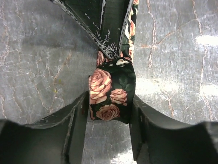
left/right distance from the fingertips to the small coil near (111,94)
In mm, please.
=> right by 3 millimetres
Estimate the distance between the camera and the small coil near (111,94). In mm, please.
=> 122 millimetres
